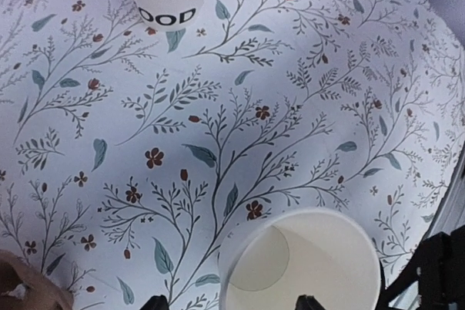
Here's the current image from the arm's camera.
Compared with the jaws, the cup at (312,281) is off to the right.
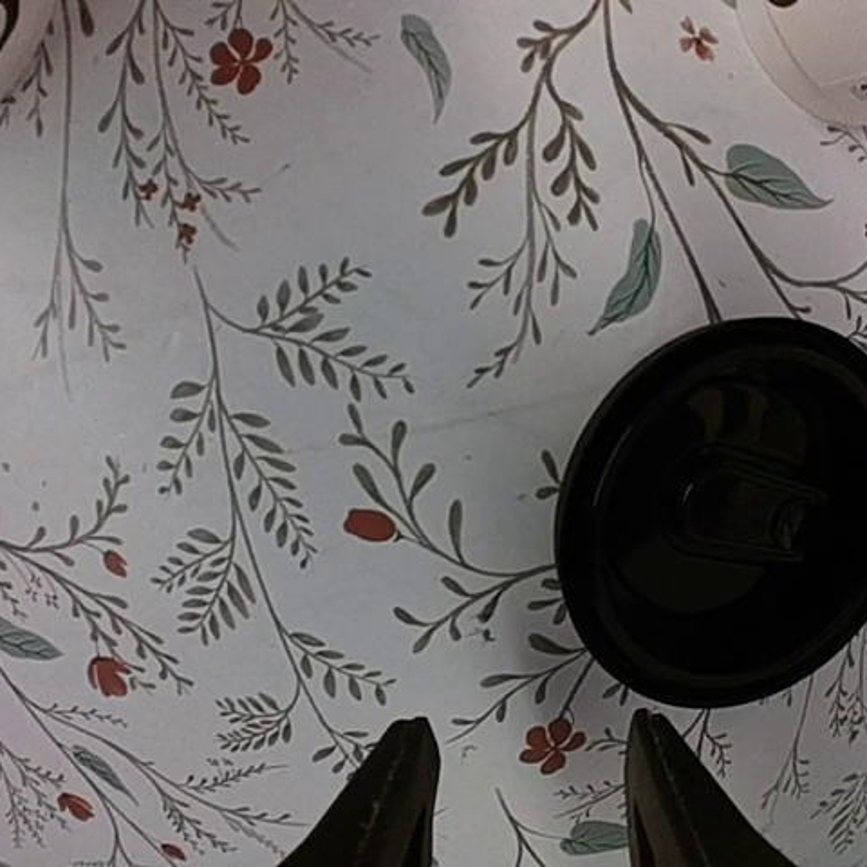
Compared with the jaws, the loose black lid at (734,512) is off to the right.
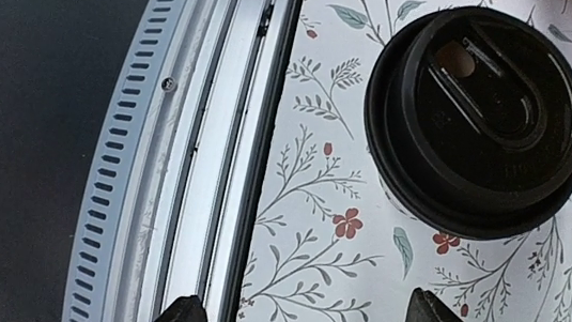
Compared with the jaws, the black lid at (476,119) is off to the right.
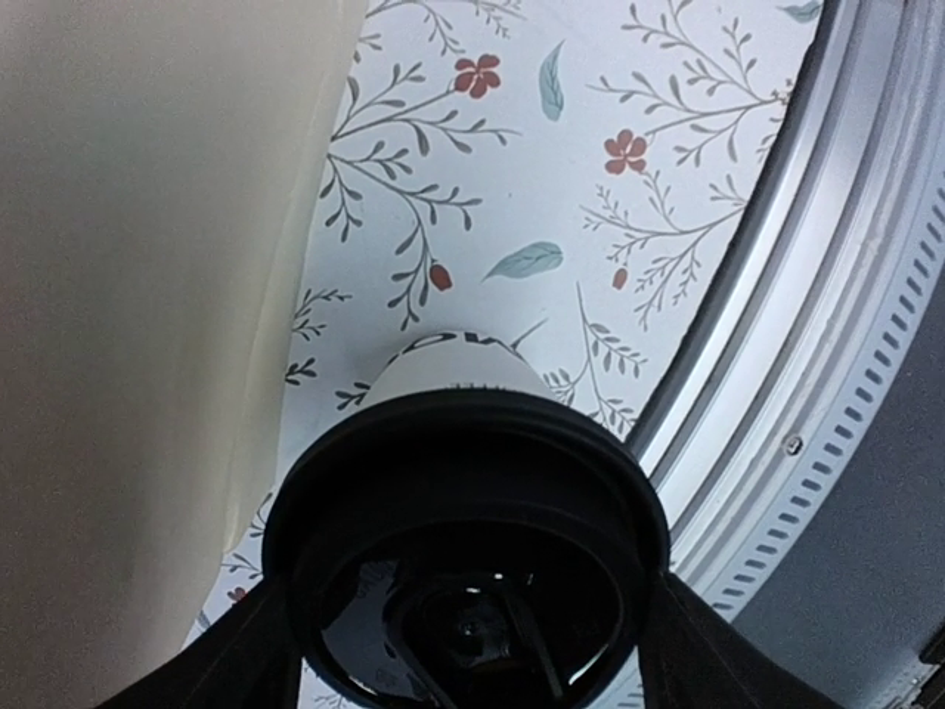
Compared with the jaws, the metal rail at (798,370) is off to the right.
